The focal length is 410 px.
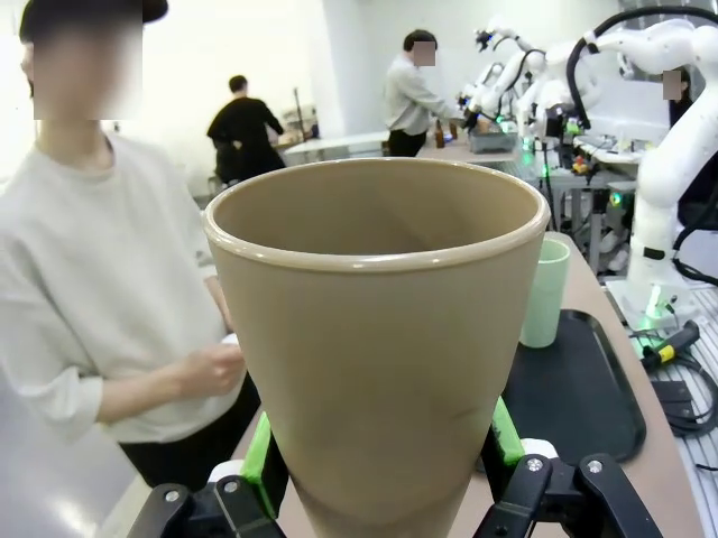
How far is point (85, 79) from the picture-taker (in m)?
0.395

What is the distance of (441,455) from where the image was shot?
9.0 centimetres

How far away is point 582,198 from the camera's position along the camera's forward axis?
2.489 metres

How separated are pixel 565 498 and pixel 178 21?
5.394 metres

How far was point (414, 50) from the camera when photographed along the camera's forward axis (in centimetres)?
221.3

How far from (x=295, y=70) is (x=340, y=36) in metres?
0.617

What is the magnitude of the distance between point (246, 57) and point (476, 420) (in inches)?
187.82

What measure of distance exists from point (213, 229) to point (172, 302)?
1.969 ft

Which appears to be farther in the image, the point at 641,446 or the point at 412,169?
the point at 641,446

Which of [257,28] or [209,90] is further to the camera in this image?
[209,90]

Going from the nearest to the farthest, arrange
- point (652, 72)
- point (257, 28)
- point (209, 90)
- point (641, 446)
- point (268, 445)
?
1. point (268, 445)
2. point (641, 446)
3. point (652, 72)
4. point (257, 28)
5. point (209, 90)

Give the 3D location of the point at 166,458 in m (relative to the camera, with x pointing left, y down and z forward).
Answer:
(0.336, 0.321, 0.615)

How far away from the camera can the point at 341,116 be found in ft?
12.066

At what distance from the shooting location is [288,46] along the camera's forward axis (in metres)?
3.797

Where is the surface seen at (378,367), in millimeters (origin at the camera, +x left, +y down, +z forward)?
(-4, 16, 71)

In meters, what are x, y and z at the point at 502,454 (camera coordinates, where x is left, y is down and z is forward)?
(-0.040, 0.049, 0.101)

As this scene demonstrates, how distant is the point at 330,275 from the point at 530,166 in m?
2.646

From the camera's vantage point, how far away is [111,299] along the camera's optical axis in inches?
20.41

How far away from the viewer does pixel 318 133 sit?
12.946ft

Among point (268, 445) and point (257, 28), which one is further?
point (257, 28)

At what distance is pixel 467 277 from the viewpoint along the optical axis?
65mm

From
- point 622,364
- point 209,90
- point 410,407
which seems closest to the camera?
point 410,407

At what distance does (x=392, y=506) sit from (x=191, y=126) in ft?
17.086
